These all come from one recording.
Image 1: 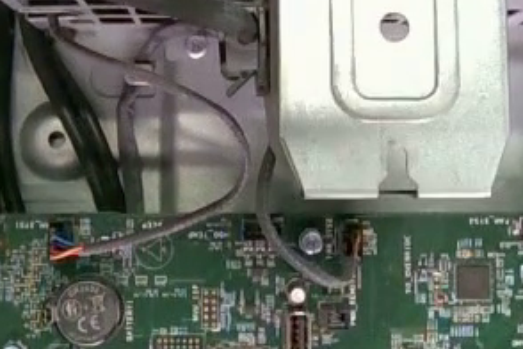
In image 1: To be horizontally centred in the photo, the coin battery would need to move right.
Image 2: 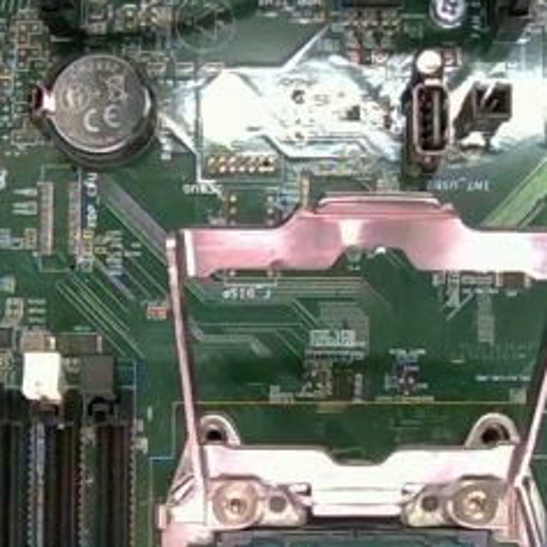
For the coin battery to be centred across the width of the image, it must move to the right.
